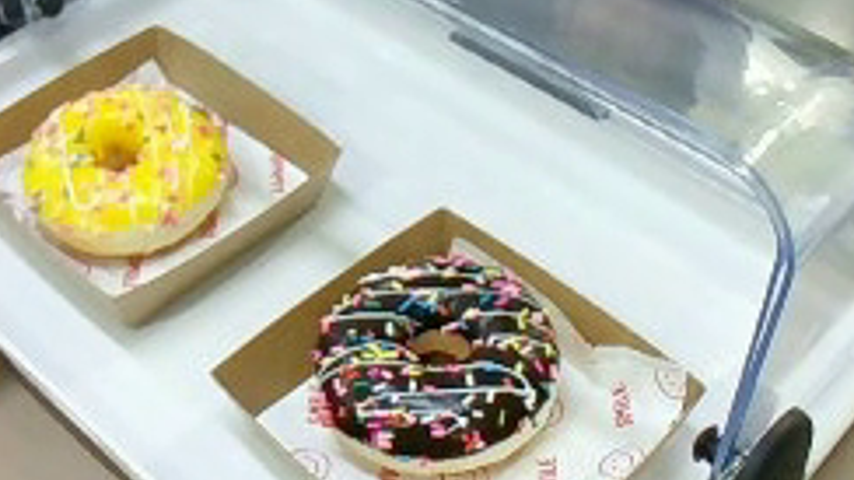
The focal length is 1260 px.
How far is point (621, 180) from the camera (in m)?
0.59
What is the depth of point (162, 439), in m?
0.49
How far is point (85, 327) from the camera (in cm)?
53.5
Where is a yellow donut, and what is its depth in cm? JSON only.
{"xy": [131, 173], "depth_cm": 55.5}
